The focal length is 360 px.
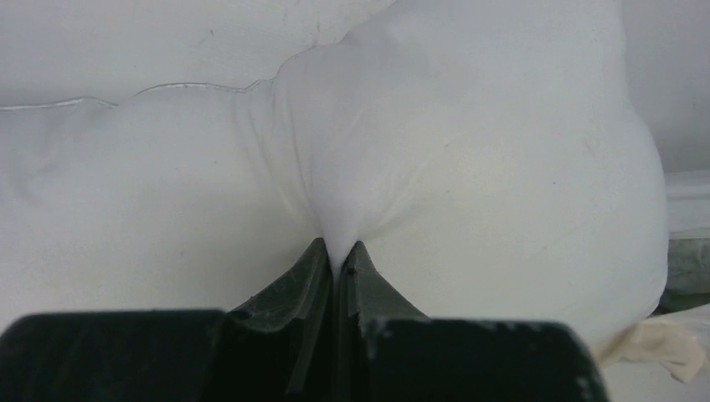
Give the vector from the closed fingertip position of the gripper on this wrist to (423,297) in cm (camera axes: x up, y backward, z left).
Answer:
(-3.3, -4.6, -4.3)

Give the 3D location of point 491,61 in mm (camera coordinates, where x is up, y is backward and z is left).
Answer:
(83, -207, -80)

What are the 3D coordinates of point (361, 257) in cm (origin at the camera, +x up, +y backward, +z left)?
(-1.7, -11.7, -0.3)

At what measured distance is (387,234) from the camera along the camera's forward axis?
0.626 feet

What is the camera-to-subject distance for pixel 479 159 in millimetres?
200

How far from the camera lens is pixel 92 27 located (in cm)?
30.8

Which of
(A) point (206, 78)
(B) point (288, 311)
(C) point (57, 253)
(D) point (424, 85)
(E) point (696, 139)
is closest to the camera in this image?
(B) point (288, 311)

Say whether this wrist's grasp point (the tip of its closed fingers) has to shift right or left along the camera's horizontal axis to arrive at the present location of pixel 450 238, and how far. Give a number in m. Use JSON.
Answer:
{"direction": "right", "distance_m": 0.059}

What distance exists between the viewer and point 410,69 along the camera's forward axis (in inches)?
7.85

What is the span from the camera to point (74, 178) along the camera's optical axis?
263mm

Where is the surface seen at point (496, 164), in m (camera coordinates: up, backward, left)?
(0.023, -0.202, -0.081)

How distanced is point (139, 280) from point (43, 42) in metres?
0.22

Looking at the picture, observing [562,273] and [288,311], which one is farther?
[562,273]

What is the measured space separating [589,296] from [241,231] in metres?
0.24

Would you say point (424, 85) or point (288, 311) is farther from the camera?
point (424, 85)

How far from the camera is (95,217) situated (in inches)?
10.41

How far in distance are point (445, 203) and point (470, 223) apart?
19 millimetres

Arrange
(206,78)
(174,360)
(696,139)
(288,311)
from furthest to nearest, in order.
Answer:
(696,139) → (206,78) → (288,311) → (174,360)

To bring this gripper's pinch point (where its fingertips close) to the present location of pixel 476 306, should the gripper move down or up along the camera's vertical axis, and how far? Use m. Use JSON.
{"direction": "down", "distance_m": 0.040}

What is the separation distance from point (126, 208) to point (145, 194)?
0.02m

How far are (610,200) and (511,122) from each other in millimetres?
82

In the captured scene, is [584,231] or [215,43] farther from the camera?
[215,43]

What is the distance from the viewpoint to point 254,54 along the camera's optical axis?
34.5cm

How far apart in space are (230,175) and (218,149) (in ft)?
0.08

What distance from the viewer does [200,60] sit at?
1.088 feet

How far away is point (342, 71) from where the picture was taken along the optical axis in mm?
201

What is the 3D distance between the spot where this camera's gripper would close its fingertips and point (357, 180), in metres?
0.04
